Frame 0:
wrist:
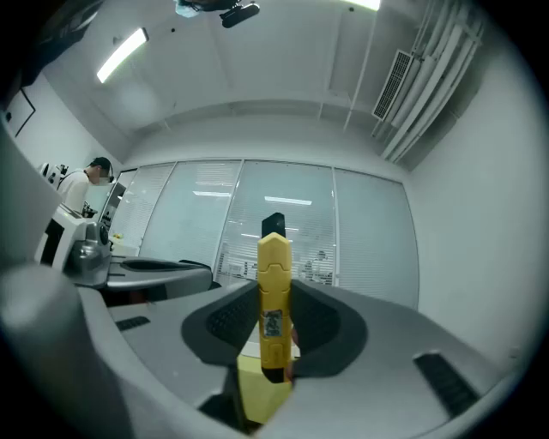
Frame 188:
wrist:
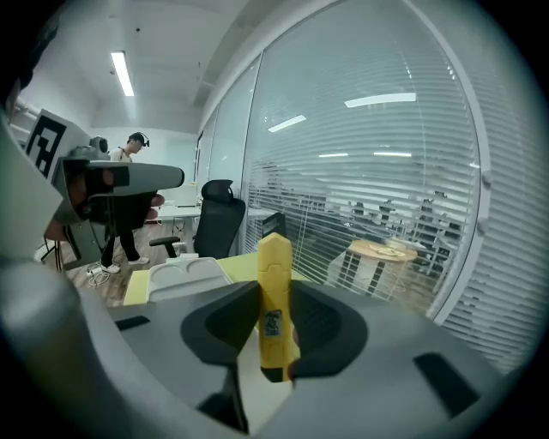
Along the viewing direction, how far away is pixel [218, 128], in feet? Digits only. 4.4
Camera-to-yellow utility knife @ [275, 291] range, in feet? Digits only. 0.3
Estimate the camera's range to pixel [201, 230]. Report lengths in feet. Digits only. 3.2
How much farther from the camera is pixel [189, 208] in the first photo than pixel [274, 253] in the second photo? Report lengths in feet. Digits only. 3.8
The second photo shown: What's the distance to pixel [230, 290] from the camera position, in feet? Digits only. 0.3
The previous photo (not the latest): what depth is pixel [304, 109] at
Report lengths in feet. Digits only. 5.8
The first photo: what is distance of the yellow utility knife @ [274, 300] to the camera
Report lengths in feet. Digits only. 0.3
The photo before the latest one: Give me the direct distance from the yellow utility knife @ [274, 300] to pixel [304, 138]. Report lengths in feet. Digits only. 6.3
